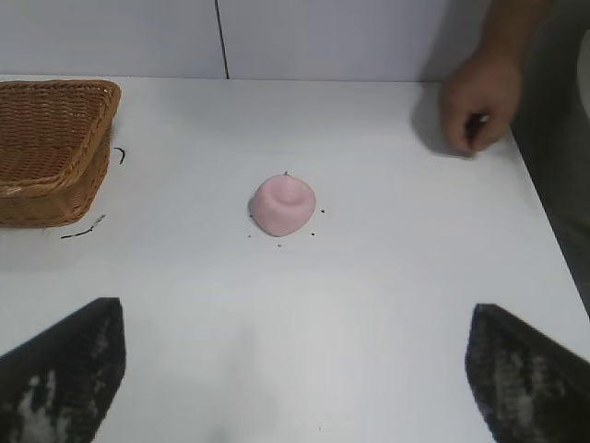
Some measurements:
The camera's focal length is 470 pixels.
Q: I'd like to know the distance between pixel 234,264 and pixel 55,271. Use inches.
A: 6.5 inches
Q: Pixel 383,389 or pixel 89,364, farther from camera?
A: pixel 383,389
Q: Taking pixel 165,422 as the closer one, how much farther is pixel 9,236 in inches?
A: 5.2 inches
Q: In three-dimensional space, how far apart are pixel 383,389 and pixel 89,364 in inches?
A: 11.9 inches
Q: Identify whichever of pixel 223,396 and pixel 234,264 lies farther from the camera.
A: pixel 234,264
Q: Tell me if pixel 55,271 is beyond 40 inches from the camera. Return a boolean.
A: false
